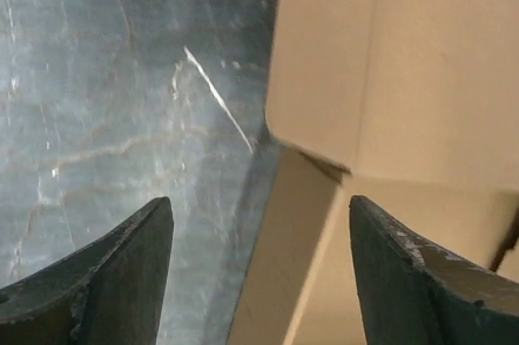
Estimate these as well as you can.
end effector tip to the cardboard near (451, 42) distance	14.9cm
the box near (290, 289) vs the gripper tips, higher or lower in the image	lower
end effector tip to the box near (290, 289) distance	10.5cm
